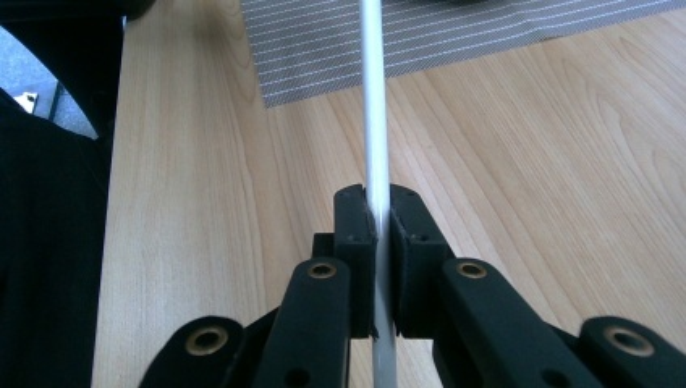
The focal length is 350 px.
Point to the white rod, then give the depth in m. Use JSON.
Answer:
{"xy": [374, 122], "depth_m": 0.096}

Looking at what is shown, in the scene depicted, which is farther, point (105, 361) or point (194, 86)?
point (194, 86)

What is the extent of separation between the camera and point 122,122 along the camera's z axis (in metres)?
0.250

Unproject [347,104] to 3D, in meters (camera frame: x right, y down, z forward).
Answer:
(0.003, -0.063, 0.248)

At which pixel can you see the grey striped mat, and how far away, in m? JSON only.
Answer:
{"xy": [452, 37], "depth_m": 0.281}

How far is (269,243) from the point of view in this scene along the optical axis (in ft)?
0.642

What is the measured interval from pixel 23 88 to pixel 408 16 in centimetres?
115.8

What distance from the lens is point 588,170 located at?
0.210m

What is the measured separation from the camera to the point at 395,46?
0.914ft

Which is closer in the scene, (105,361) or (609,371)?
(609,371)

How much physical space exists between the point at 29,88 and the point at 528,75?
48.85 inches

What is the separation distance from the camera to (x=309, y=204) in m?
0.208

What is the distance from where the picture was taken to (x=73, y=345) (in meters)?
0.205

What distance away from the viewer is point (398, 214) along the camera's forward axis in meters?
0.090

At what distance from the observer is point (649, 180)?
0.671 feet

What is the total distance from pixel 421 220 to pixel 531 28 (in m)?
0.275

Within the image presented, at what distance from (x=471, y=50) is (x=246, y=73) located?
17.5 cm

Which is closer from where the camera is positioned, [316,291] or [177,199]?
[316,291]

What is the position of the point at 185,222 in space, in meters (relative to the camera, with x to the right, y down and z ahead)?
(-0.092, 0.017, 0.205)
